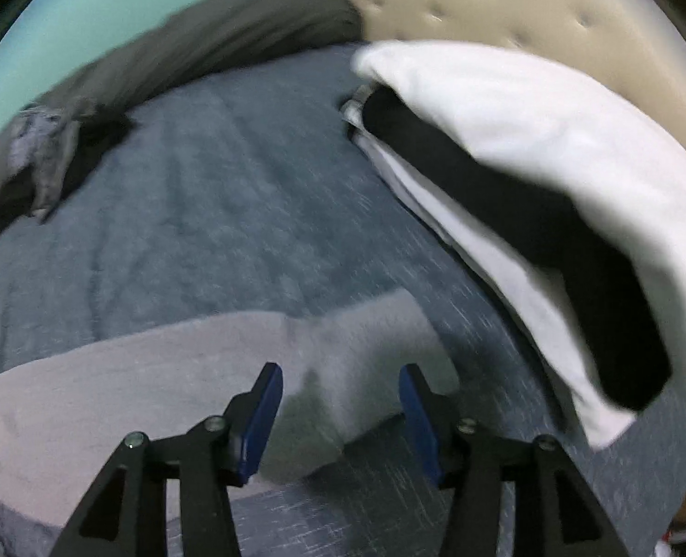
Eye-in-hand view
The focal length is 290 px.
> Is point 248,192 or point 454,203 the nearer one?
Point 454,203
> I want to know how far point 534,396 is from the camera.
About 6.1 inches
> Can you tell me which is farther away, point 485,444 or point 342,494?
Point 342,494
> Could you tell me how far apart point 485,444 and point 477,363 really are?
About 4.8 inches
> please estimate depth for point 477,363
About 6.8 inches
